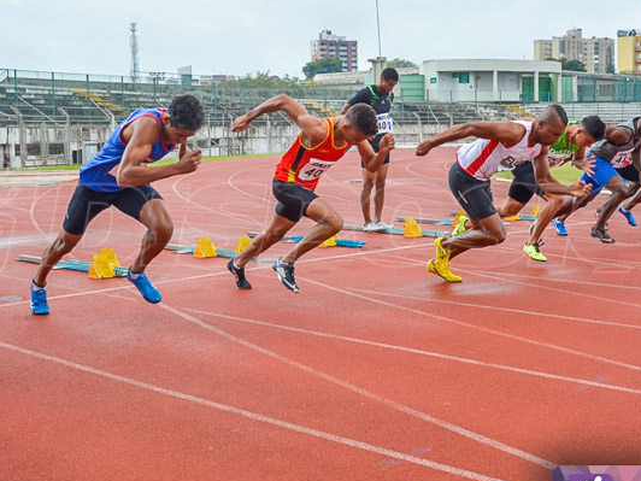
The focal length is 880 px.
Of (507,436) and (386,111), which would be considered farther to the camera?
(386,111)

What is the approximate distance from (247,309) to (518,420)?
349 cm

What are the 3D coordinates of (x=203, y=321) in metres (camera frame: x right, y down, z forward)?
(-0.96, 0.66, 7.26)

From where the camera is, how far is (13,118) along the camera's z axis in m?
31.6

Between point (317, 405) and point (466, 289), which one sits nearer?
point (317, 405)

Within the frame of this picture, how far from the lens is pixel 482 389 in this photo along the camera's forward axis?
528cm

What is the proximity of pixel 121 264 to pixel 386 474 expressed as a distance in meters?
6.88

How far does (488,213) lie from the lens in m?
8.69

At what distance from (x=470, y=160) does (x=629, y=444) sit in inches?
191

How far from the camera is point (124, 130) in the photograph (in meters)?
6.90

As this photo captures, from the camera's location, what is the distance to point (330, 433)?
15.1 ft

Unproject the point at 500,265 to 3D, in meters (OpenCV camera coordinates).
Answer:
(2.09, 0.29, 10.09)

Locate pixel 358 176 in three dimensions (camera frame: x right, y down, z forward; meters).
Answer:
(1.09, -1.82, 24.90)

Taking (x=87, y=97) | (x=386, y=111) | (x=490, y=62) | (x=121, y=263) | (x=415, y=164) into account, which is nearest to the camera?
(x=121, y=263)

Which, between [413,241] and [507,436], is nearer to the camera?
[507,436]

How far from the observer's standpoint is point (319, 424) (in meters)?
4.74

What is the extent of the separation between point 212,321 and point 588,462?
3.80m

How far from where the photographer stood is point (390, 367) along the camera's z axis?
229 inches

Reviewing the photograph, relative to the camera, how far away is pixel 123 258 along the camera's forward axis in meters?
10.9

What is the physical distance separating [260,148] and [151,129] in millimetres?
33460

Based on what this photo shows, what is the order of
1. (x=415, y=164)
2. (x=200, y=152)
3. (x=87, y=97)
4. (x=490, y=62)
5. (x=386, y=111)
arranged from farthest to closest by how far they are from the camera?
(x=490, y=62), (x=87, y=97), (x=415, y=164), (x=386, y=111), (x=200, y=152)

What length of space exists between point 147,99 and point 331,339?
35735 mm

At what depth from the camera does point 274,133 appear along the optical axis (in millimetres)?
40478
